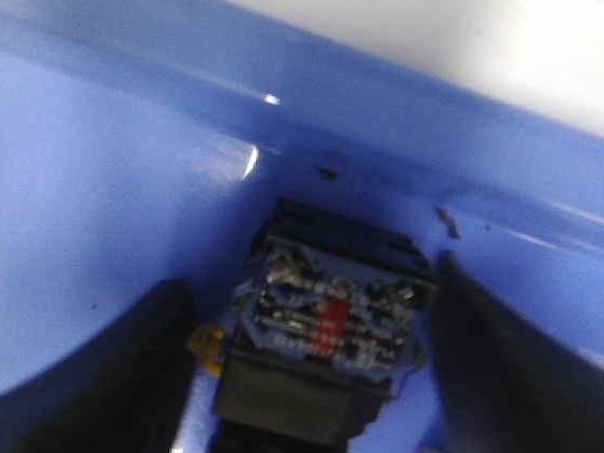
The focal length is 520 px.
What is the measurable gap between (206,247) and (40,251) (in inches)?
1.57

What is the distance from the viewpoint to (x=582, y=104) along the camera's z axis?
11.8 centimetres

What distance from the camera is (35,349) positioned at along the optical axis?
13.6 centimetres

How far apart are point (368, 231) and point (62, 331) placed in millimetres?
81

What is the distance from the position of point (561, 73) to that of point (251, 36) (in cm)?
7.0

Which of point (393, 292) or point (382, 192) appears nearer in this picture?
point (393, 292)

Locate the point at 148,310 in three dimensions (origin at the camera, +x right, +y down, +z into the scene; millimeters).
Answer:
(-30, 16, 105)

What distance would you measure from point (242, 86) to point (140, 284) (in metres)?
0.056

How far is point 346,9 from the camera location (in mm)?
112

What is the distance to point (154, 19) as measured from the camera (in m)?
0.098

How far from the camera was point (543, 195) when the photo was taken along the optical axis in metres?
0.109

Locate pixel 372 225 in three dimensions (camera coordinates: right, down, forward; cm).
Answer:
(1.6, 0.0, 11.9)

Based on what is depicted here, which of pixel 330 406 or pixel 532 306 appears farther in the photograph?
pixel 532 306

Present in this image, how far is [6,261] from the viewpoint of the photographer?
13.0cm

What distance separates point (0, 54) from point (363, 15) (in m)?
0.080

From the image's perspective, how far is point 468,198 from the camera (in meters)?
0.119

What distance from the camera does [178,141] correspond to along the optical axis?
12.1 centimetres

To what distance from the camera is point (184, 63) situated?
10.2 cm

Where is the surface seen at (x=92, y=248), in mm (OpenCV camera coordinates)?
(-50, 5, 128)
